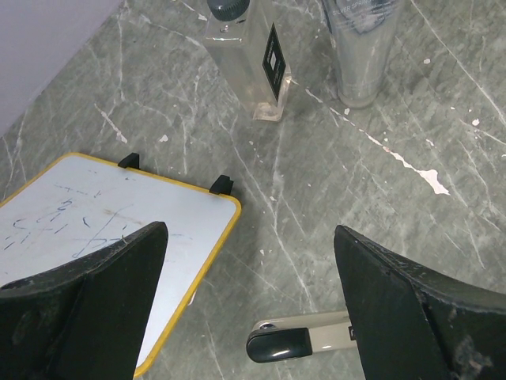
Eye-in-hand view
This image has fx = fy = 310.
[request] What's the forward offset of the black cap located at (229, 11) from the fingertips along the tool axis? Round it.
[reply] About 20 centimeters.
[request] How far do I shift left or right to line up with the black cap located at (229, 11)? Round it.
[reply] It comes to 2 centimeters left.
